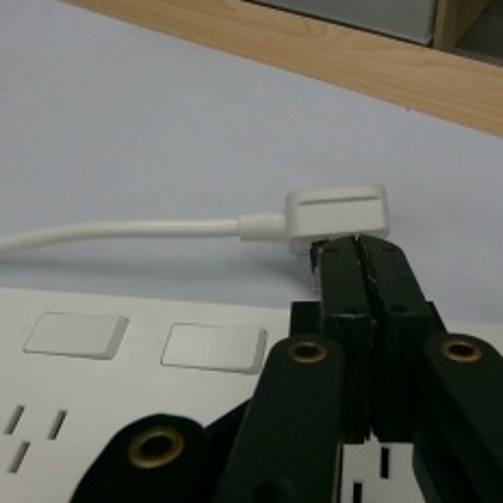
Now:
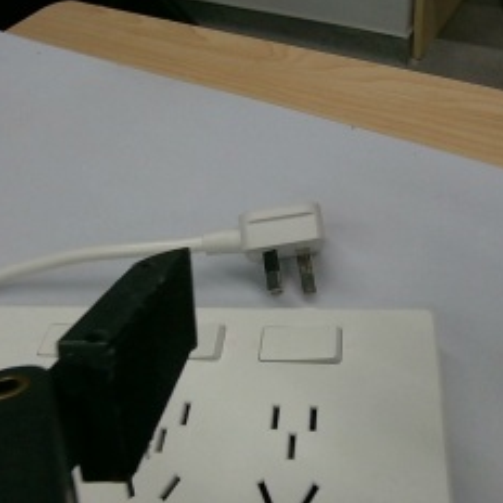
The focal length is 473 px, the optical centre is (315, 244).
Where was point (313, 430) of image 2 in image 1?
[385, 477]
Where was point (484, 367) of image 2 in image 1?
out of view
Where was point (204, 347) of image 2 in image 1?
[240, 356]
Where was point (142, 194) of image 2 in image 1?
[160, 167]
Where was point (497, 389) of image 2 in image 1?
out of view
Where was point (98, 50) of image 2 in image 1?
[116, 15]
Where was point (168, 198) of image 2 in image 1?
[190, 174]
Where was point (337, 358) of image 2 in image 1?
hidden
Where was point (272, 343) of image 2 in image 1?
hidden
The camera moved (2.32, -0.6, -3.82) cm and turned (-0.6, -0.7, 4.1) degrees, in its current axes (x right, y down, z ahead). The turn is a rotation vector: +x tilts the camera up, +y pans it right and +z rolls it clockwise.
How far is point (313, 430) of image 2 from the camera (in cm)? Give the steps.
In image 1: (385, 477)
Lens distortion: small
Corrected for the turn = (385, 477) rotated by (0.6, 0.7, -4.1) degrees = (407, 466)
Shift in x = 407 − 313 = 94 px
Pixels from centre = 407 − 315 = 92 px
Depth = (focal length × move right − pixels from centre × move ahead) / shift = (473 × 2.32 − 92 × (-3.82)) / 94 = (1097.36 − (-351.44)) / 94 = 1448.8 / 94 = 15.4 cm
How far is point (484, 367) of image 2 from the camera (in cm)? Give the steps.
In image 1: out of view, so can't triangulate
Depth by eye ≈ 18.4 cm
